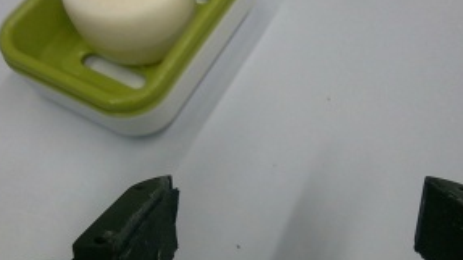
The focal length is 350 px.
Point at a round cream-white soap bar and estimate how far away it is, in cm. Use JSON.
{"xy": [129, 16], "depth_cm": 16.4}
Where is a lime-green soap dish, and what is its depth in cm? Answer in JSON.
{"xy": [131, 99], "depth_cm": 15.9}
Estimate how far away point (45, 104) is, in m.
0.198
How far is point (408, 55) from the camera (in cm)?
22.0
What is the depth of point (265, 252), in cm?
17.1
